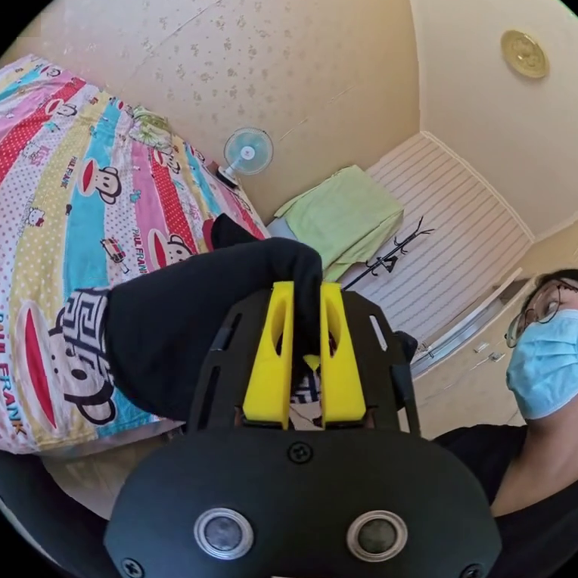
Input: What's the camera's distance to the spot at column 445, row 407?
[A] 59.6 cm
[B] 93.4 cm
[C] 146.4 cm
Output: B
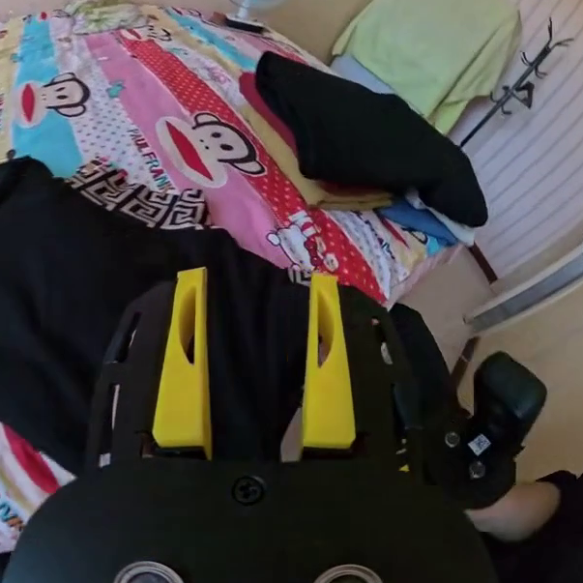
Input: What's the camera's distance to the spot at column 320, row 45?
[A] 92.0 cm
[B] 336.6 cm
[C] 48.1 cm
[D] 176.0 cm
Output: D
